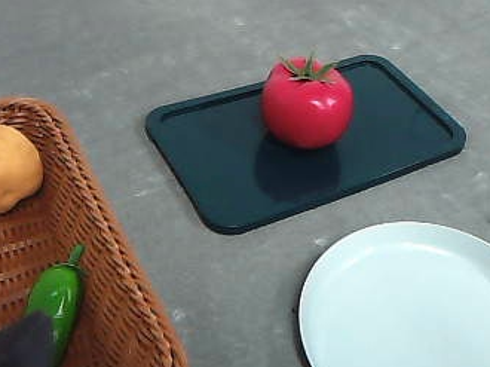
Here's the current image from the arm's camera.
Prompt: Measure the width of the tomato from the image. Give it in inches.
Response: 3 inches

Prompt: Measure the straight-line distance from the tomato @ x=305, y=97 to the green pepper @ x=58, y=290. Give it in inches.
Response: 10 inches

